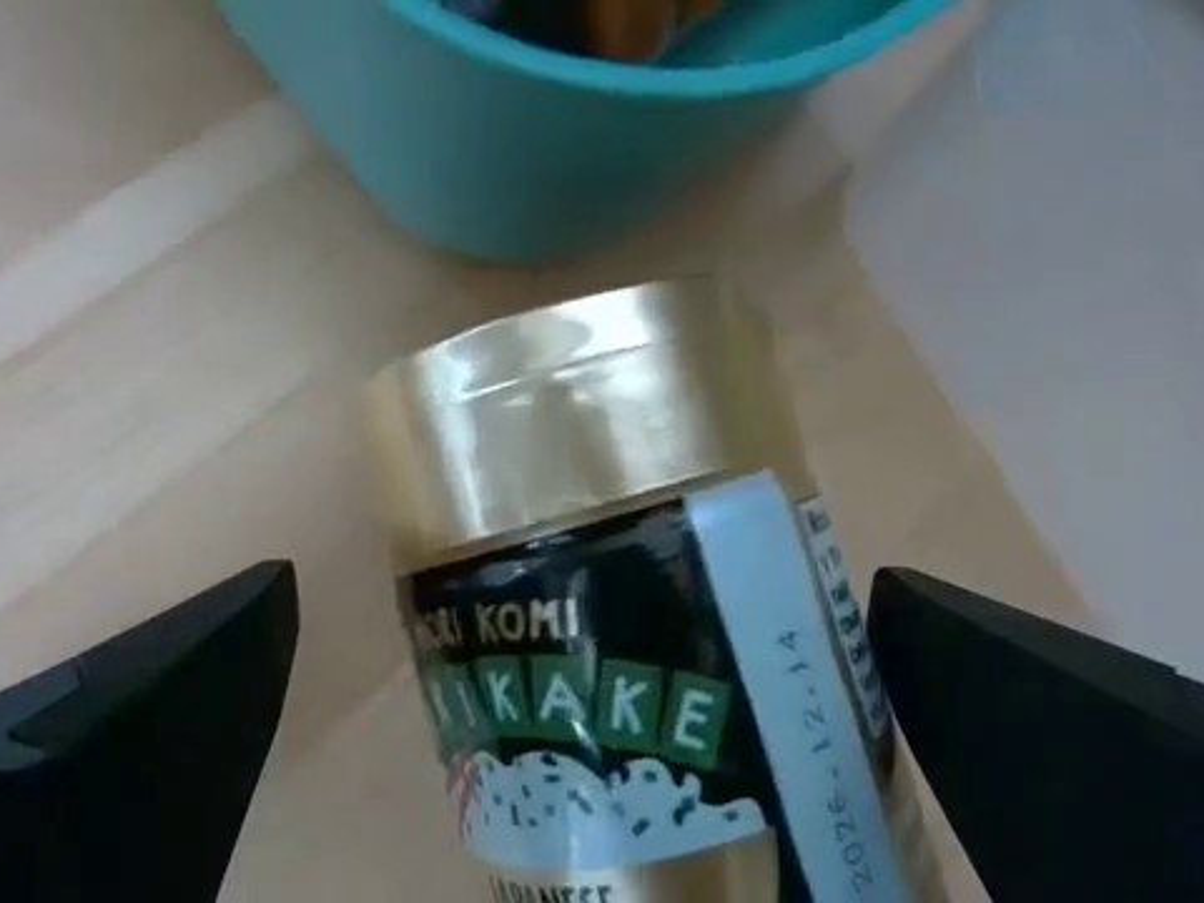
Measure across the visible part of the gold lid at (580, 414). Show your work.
Actual span ≈ 2.2 cm
Edges: (560, 304), (599, 514)
Span in the image = √((599 − 560)² + (514 − 304)²) = 214 px
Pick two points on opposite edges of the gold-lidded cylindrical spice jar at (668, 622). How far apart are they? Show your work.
Actual span ≈ 4.7 cm
Edges: (421, 691), (844, 573)
Span in the image = √((844 − 421)² + (691 − 573)²) = 439 px
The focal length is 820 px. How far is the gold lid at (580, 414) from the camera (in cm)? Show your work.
Distance from the camera = focal length × actual span ÷ span in the image = 820 × 2.2 ÷ 214 = 8.4 cm
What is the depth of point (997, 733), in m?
0.082
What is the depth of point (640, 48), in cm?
12.3
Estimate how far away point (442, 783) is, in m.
0.136
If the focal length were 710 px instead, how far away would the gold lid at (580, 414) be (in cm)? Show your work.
Distance from the camera = focal length × actual span ÷ span in the image = 710 × 2.2 ÷ 214 = 7.3 cm
